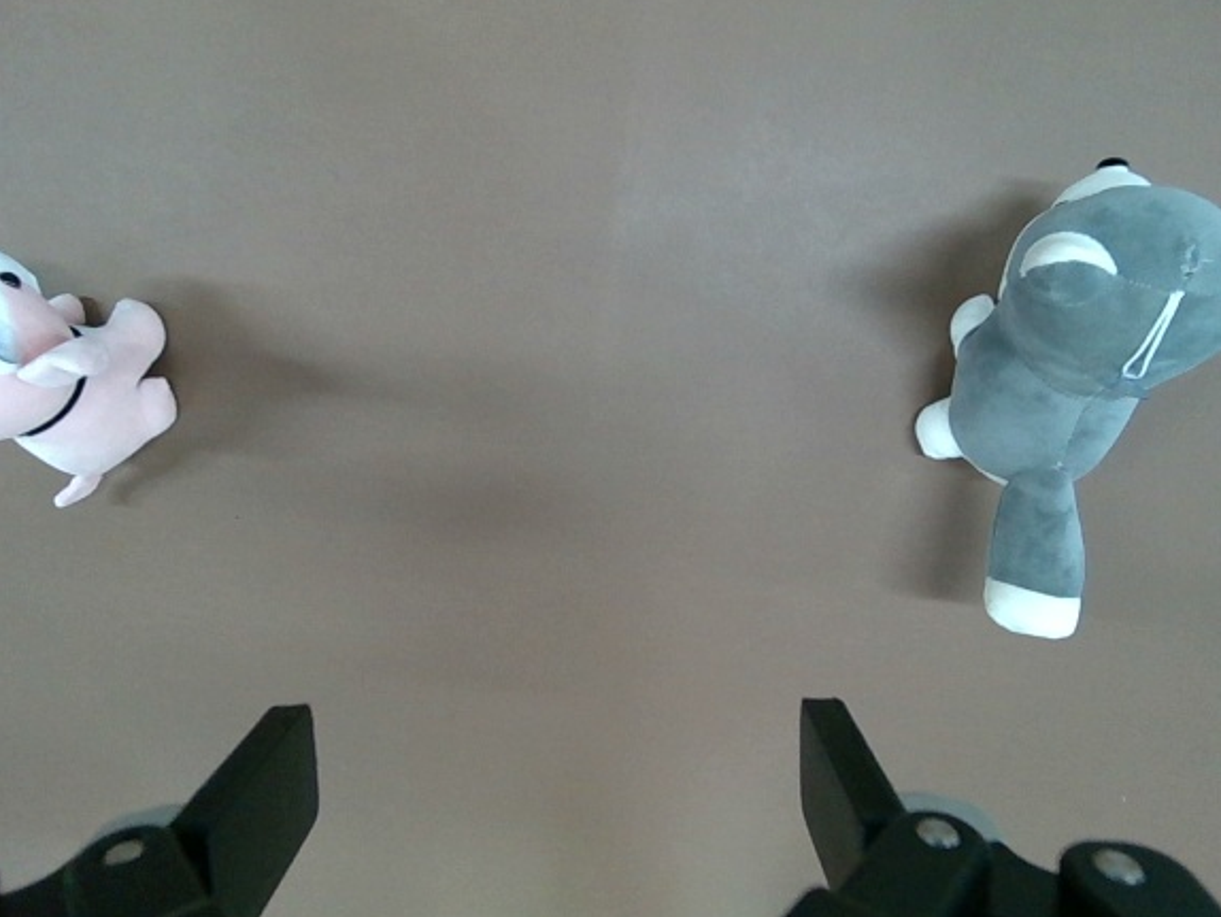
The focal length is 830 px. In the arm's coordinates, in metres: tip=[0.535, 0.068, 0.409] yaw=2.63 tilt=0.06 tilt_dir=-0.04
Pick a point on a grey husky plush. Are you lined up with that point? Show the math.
Grey husky plush: at (1088, 371)
Where the gripper would land: (626, 415)
Offset right in the picture ≈ 0.248 m
Offset up in the picture ≈ 0.040 m
Picture right, in the arm's axes = (cos(yaw), sin(yaw)) = (cos(2.63), sin(2.63)) = (-0.872, 0.490)
Picture up, in the arm's axes = (-sin(yaw), cos(yaw)) = (-0.490, -0.872)
Move = offset right × picture right + offset up × picture up = 0.248 × (-0.872, 0.490) + 0.040 × (-0.490, -0.872) = (-0.236, 0.087) m
New position = tip + move = (0.535, 0.068) + (-0.236, 0.087) = (0.299, 0.155) m
Length of the move = √((-0.236)² + 0.087²) = 0.252 m
Lined up (within 0.02 m)? 0.252 ≥ 0.02, so no
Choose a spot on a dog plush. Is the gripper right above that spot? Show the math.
Dog plush: at (35, 371)
Where the gripper would land: (626, 415)
Offset right in the picture ≈ -0.308 m
Offset up in the picture ≈ 0.048 m
Picture right, in the arm's axes = (cos(yaw), sin(yaw)) = (cos(2.63), sin(2.63)) = (-0.872, 0.490)
Picture up, in the arm's axes = (-sin(yaw), cos(yaw)) = (-0.490, -0.872)
Move = offset right × picture right + offset up × picture up = -0.308 × (-0.872, 0.490) + 0.048 × (-0.490, -0.872) = (0.245, -0.193) m
New position = tip + move = (0.535, 0.068) + (0.245, -0.193) = (0.780, -0.125) m
Length of the move = √(0.245² + (-0.193)²) = 0.312 m
Lined up (within 0.02 m)? 0.312 ≥ 0.02, so no
